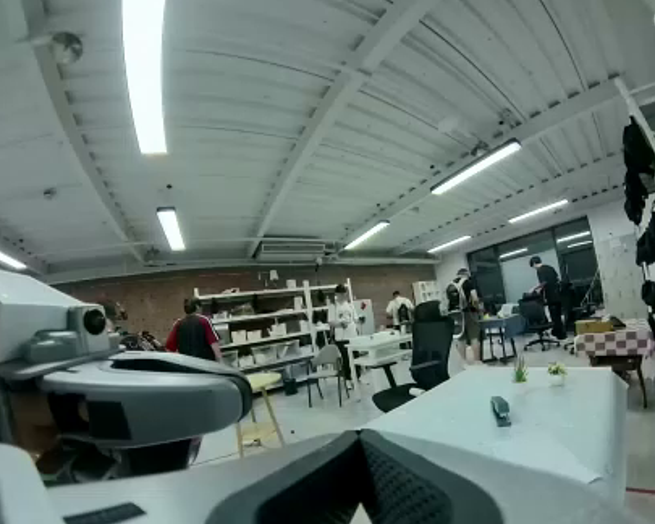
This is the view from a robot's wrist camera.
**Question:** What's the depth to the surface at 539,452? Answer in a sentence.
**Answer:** The surface at 539,452 is at a depth of 0.9 ft.

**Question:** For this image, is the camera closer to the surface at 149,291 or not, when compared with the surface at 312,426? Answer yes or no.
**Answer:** No

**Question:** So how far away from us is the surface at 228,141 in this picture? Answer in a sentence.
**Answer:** The camera is separated from the surface at 228,141 by 7.7 ft.

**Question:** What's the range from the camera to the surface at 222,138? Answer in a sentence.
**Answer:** The distance between the lens and the surface at 222,138 is 7.5 ft.

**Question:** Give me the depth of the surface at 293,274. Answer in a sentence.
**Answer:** In this image, the depth of the surface at 293,274 is roughly 16.9 ft.

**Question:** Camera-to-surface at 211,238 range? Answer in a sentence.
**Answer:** From the lens, the surface at 211,238 is about 14.4 ft away.

